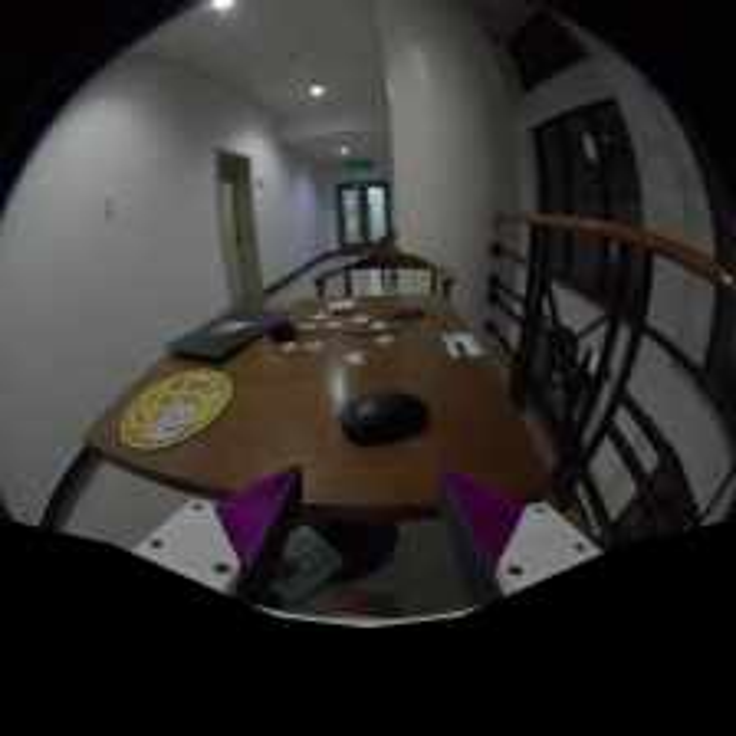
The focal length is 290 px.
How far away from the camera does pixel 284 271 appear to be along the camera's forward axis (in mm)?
4536

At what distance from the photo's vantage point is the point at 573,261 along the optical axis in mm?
3740

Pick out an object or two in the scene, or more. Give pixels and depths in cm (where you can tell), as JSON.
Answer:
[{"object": "brown wooden table", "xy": [297, 445], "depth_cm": 32.2}, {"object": "round yellow mouse mat", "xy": [175, 409], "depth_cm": 38.3}, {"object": "dark laptop", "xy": [225, 336], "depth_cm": 61.9}, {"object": "door", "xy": [359, 211], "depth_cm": 634.1}, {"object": "dark computer mouse", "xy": [386, 415], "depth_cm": 32.1}, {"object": "wooden handrail", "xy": [629, 234]}]

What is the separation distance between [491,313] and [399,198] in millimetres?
957

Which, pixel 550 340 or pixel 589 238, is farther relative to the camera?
pixel 589 238

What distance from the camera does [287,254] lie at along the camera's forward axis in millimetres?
4612

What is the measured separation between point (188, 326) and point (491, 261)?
2.47 meters

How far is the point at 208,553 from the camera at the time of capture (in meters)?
0.07

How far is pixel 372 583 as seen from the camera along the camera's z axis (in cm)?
73.9

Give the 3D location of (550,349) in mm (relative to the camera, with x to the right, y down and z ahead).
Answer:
(690, -65, 934)

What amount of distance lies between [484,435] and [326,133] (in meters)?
5.11

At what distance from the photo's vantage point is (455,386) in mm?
418

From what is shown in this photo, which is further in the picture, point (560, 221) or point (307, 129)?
point (307, 129)

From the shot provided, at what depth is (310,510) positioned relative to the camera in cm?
25.6

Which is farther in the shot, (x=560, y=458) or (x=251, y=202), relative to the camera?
(x=251, y=202)

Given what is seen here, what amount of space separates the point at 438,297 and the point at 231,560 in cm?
86.1

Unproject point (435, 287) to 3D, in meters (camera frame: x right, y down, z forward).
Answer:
(0.354, -0.422, 1.461)

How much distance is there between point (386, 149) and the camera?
4702mm
